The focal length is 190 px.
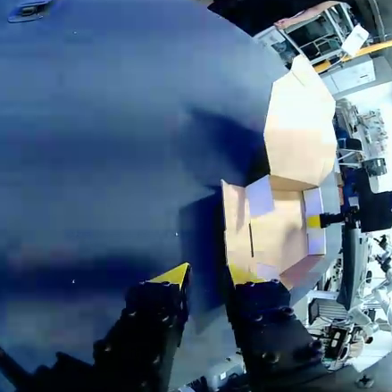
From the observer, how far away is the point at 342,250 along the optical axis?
3.253 feet

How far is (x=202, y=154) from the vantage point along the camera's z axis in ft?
0.661

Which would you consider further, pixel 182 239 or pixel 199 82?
pixel 199 82

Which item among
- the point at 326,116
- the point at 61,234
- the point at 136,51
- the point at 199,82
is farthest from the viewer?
the point at 326,116

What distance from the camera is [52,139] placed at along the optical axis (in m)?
0.113

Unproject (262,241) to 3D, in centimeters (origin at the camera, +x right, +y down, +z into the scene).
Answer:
(8.9, 6.1, 23.6)

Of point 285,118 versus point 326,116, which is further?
point 326,116

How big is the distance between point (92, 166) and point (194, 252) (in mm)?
119

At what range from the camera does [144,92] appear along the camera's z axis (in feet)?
0.553

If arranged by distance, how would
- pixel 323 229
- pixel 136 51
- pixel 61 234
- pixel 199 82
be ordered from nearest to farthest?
1. pixel 61 234
2. pixel 136 51
3. pixel 199 82
4. pixel 323 229

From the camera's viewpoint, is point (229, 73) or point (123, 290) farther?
point (229, 73)

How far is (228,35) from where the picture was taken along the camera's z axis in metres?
0.301

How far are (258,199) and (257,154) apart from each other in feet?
0.300

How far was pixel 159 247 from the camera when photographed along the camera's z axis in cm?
15.6

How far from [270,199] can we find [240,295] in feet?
0.435

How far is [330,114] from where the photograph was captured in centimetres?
25.1

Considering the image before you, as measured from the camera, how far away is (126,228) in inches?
5.60

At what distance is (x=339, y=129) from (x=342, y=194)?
1.498 metres

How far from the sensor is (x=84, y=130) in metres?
0.130

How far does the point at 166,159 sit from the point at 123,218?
6.8 cm

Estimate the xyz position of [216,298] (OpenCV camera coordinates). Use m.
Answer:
(0.021, 0.111, 0.181)

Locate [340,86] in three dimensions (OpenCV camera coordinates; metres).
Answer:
(3.191, -2.479, 2.759)

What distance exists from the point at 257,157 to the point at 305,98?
0.115m
